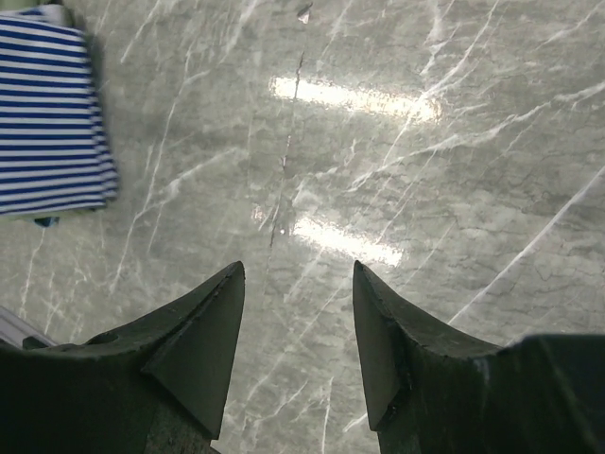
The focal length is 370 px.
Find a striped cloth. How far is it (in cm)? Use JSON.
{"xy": [58, 167], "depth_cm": 35.2}
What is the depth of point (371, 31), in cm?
24.3
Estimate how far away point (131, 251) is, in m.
0.39
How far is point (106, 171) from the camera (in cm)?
37.5
